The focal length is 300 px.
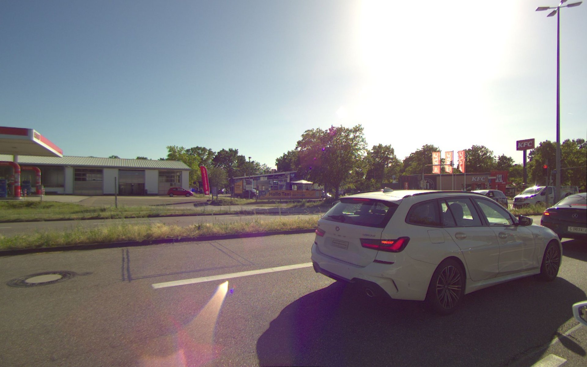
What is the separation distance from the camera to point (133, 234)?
7.77 metres

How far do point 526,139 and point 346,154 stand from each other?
2815 inches

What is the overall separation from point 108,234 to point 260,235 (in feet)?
12.8

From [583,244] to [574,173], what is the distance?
77136 mm

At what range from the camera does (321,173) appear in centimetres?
3143

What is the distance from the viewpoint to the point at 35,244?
6.60 m

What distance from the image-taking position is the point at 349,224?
3.64 m

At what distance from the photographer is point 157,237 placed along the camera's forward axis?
7.75 m

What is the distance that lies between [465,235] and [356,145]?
32167 millimetres

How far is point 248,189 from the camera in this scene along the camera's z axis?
35.3m

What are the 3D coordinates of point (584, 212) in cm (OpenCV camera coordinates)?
(723, 63, 753)

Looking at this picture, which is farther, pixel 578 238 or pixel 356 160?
pixel 356 160

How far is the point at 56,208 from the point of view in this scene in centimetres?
2025

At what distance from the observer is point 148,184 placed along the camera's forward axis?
170ft

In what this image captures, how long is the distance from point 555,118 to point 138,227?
27.3m

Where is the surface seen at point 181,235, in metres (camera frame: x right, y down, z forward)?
(-3.10, 1.29, 8.17)

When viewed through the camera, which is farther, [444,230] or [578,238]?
[578,238]

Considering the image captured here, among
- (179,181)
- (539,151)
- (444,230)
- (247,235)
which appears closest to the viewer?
(444,230)

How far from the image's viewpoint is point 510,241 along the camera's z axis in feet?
14.2

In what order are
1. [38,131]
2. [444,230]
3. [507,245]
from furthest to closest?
[38,131] → [507,245] → [444,230]

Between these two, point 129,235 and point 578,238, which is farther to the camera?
point 578,238

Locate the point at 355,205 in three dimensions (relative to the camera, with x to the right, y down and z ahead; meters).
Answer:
(0.77, 0.25, 3.92)

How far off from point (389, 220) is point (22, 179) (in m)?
45.5
